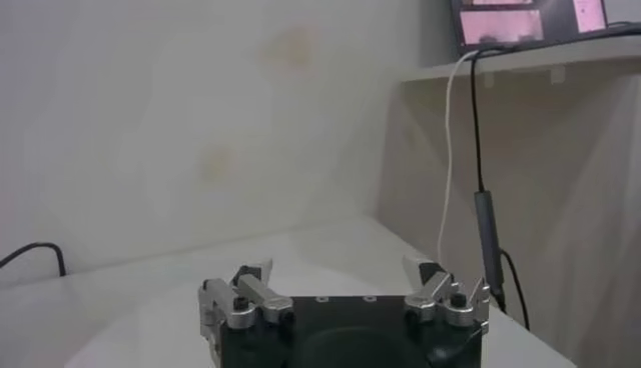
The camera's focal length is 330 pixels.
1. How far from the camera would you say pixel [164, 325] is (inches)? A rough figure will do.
14 inches
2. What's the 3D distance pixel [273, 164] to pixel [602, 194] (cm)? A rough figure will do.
83 centimetres
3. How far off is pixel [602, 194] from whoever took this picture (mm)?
827 millimetres
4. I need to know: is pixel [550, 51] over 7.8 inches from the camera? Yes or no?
Yes
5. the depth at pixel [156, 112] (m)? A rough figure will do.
0.51 metres
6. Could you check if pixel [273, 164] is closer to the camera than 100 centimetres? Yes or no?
Yes
